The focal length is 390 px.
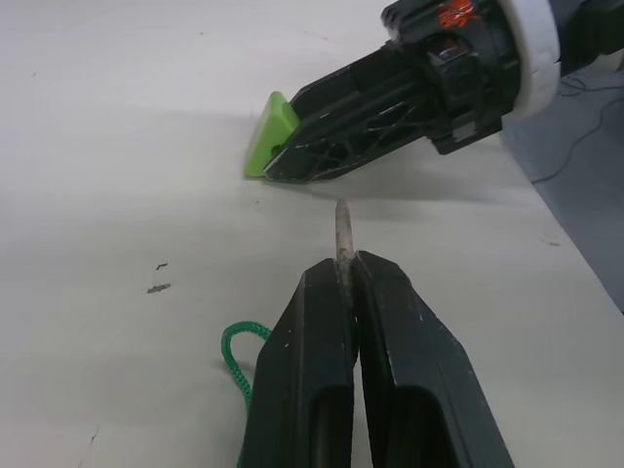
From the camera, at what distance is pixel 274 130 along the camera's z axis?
166mm

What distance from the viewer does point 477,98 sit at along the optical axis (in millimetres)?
141

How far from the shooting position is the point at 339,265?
95 millimetres

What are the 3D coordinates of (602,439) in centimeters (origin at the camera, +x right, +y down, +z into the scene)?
(8.0, 5.7, 10.6)

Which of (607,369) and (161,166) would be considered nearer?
(607,369)

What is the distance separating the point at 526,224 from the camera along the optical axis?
171mm

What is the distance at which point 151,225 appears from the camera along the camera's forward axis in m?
0.15

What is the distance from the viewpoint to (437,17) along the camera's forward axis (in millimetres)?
131

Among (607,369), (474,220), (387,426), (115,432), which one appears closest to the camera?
(387,426)

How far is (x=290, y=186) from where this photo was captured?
175 millimetres

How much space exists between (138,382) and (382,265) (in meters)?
0.08

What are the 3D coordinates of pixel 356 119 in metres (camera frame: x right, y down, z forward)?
(0.017, -0.045, 0.151)

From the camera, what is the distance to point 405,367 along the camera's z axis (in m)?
0.06

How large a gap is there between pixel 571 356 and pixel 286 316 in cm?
10.5

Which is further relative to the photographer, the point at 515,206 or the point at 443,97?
the point at 515,206

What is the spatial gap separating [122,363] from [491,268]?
5.24 inches

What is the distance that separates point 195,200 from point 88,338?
6.9 cm

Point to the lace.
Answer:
(231,361)
